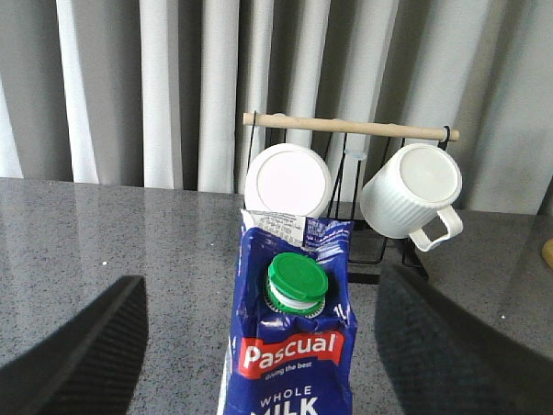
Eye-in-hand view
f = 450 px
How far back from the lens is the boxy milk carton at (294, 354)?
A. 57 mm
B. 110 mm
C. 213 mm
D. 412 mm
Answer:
C
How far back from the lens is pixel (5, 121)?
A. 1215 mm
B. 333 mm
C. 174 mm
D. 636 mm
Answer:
D
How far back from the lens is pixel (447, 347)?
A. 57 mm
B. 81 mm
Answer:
B
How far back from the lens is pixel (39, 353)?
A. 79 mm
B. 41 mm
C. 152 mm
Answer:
A
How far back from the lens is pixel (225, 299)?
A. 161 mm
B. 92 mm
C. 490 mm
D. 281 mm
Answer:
C
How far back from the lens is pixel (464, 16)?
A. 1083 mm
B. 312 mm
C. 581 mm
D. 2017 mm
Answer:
C
